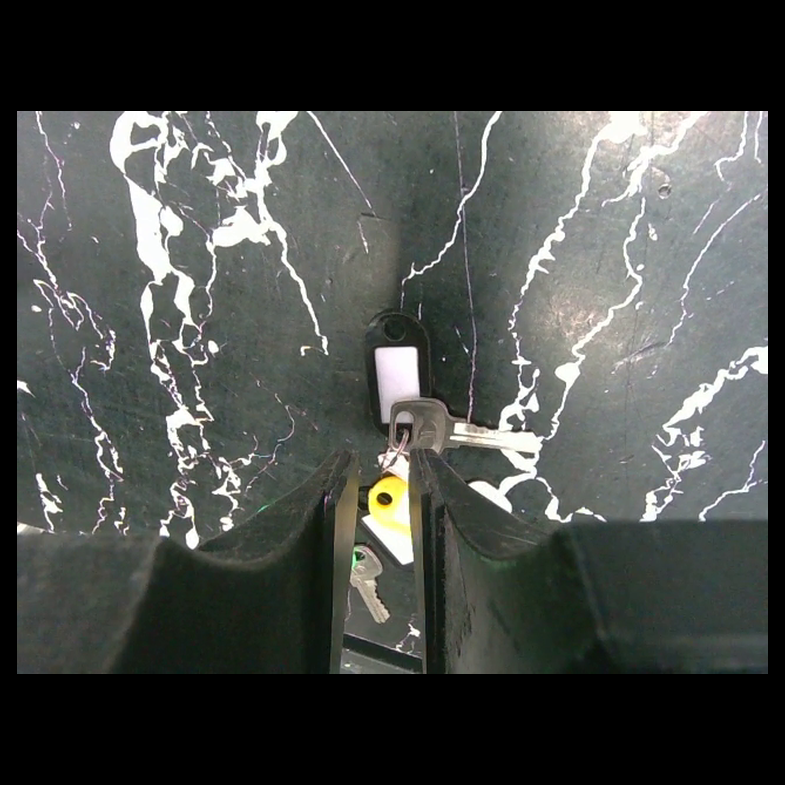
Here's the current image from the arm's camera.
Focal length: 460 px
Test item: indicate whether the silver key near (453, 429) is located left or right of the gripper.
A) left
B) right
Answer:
B) right
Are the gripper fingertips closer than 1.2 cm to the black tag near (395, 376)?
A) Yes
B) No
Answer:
B) No
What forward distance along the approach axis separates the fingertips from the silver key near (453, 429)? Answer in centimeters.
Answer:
1.2 cm
